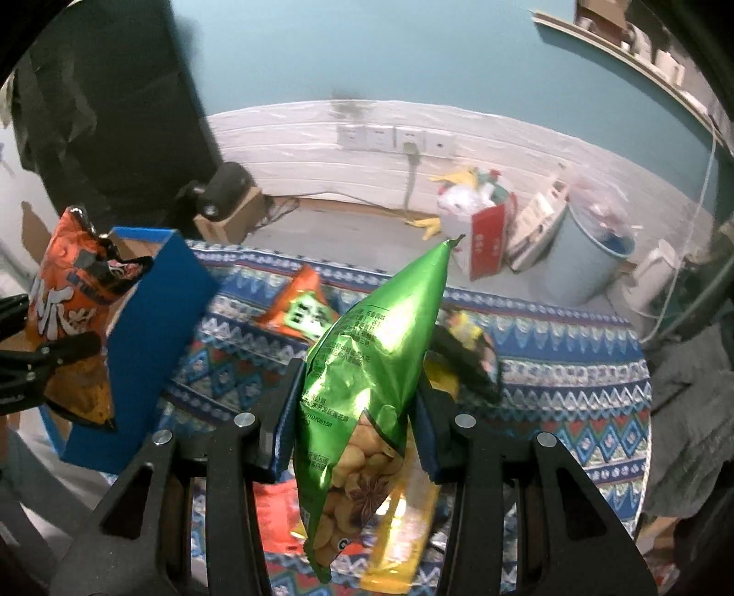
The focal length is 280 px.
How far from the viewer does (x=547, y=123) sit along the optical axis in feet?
1.648

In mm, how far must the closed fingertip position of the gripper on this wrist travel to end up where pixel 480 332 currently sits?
190

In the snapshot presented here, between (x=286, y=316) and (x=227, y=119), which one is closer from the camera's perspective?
(x=286, y=316)

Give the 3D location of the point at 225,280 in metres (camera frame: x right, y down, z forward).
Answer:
(-0.177, -0.022, 0.360)

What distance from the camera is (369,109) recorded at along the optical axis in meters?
0.658

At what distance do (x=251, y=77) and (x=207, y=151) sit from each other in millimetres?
341

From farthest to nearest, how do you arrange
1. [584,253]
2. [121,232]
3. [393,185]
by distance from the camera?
1. [393,185]
2. [584,253]
3. [121,232]

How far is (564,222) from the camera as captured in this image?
0.581 m

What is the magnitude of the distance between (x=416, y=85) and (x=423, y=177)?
294 millimetres

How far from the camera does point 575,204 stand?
0.520 meters

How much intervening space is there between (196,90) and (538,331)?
1.152 meters

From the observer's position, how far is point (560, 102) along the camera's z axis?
439 mm

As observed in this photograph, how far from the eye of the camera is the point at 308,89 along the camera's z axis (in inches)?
25.29

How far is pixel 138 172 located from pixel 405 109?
0.801 meters

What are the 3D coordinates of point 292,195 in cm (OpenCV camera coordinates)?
(-23.7, -38.7, 101.5)

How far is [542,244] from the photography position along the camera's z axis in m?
0.678

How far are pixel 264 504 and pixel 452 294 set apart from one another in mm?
297

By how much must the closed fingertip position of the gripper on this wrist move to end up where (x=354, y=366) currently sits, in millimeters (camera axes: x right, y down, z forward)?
(-1, -14, -38)

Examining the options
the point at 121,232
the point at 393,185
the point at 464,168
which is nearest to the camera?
the point at 121,232

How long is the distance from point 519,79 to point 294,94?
62.3 cm

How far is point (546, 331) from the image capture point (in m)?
0.281

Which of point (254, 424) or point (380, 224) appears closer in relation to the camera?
point (254, 424)

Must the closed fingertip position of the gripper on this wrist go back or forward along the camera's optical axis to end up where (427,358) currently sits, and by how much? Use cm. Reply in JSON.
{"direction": "forward", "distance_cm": 11.5}

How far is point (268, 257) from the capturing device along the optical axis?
370 millimetres

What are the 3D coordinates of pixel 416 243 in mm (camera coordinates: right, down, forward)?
(195, -171, 881)

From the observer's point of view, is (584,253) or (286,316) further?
(584,253)

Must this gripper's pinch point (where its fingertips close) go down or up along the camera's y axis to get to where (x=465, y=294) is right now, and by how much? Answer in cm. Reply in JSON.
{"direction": "up", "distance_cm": 3.9}
